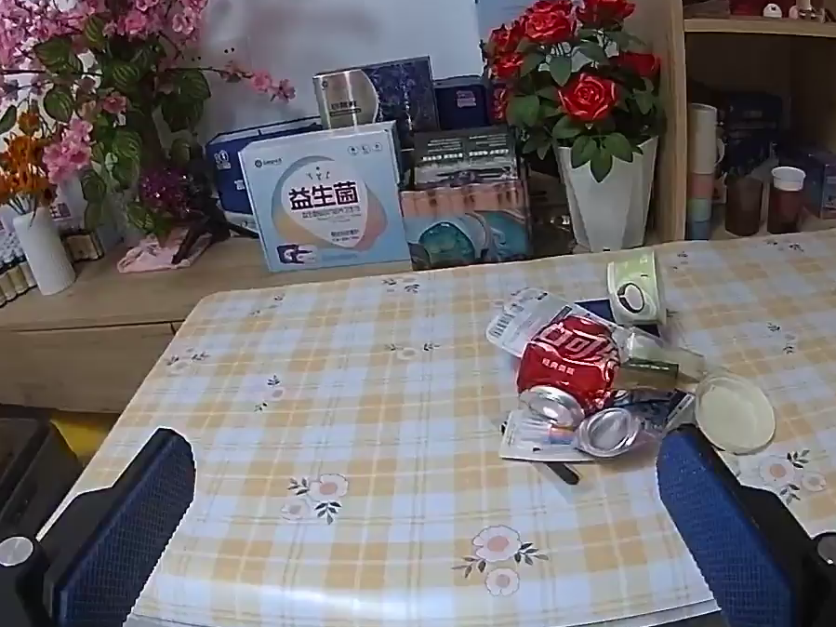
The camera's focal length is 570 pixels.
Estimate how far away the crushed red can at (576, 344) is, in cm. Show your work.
Real size: about 7.5 cm
Edge pixels: (562, 390), (586, 314)
Apparent size = sqrt((586 - 562)^2 + (390 - 314)^2) = 80 px
Depth = focal length * real size / apparent size = 570 * 7.5 / 80 = 53.4 cm
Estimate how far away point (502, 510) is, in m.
0.465
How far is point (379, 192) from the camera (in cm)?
95.6
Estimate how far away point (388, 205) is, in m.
0.966
